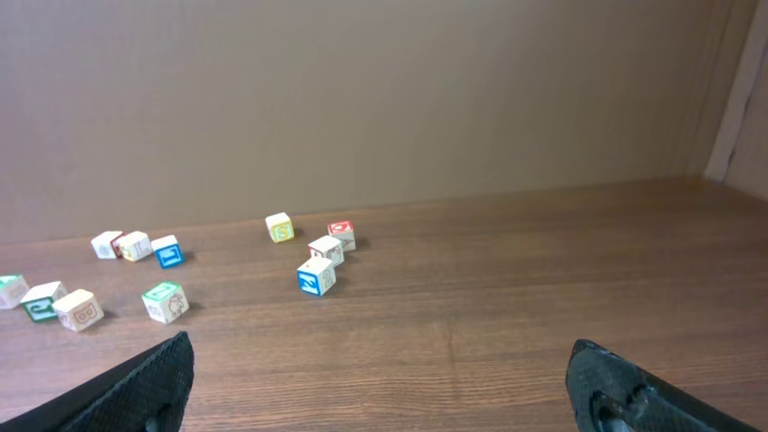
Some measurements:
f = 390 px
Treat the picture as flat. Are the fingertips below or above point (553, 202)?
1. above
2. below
2. below
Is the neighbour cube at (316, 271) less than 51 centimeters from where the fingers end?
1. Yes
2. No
1. Yes
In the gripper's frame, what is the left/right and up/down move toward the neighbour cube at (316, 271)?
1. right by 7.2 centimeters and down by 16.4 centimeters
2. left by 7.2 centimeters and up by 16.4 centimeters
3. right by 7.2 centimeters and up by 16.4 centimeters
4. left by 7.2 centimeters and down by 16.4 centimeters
4. left by 7.2 centimeters and down by 16.4 centimeters
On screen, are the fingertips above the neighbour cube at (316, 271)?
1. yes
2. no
2. no
